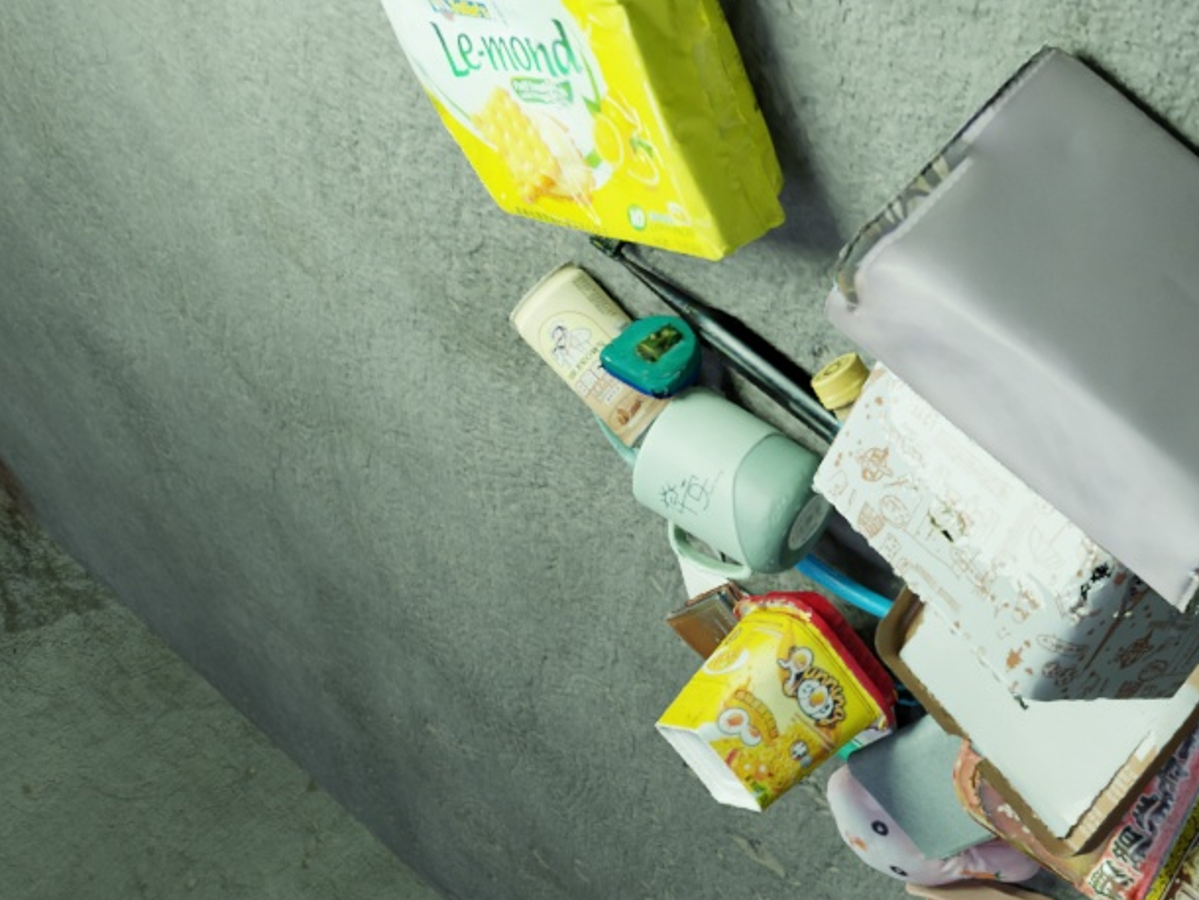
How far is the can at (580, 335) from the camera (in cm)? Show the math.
Edges: (535, 285), (657, 416)
Actual size ≈ 11.5 cm
Size in pixels = √((657 - 535)² + (416 - 285)²) = 179 px
Focal length ≈ 1800 px
Depth = focal length · actual size / size in pixels = 1800 · 11.5 / 179 = 115.6 cm
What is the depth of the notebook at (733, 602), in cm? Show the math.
Edges: (691, 562), (906, 715)
Actual size ≈ 19.7 cm
Size in pixels = √((906 - 691)² + (715 - 562)²) = 264 px
Depth = focal length · actual size / size in pixels = 1800 · 19.7 / 264 = 134.3 cm
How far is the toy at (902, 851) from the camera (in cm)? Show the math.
Edges: (828, 779), (1034, 877)
Actual size ≈ 16.6 cm
Size in pixels = √((1034 - 828)² + (877 - 779)²) = 228 px
Depth = focal length · actual size / size in pixels = 1800 · 16.6 / 228 = 131.1 cm
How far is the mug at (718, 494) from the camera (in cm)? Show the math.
Edges: (642, 436), (815, 541)
Actual size ≈ 12.6 cm
Size in pixels = √((815 - 642)² + (541 - 436)²) = 202 px
Depth = focal length · actual size / size in pixels = 1800 · 12.6 / 202 = 112.3 cm
